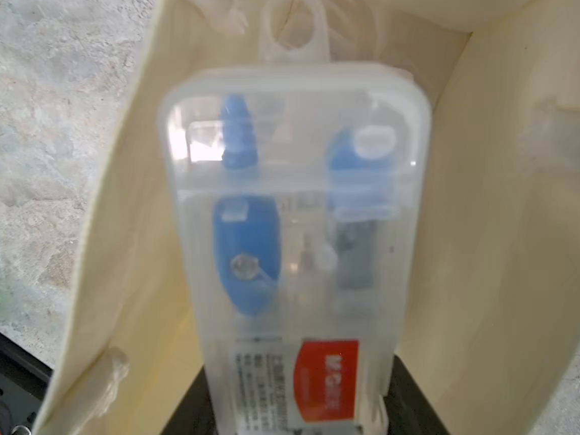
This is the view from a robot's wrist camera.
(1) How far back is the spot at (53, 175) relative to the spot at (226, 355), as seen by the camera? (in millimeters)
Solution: 182
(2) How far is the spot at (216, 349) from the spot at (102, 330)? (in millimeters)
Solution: 53
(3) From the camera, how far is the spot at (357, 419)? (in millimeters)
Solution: 78
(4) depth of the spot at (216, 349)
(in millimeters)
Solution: 72
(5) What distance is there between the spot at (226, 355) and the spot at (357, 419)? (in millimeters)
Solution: 31
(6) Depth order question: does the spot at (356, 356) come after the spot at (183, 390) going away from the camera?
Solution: No.
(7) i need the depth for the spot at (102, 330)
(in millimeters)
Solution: 105
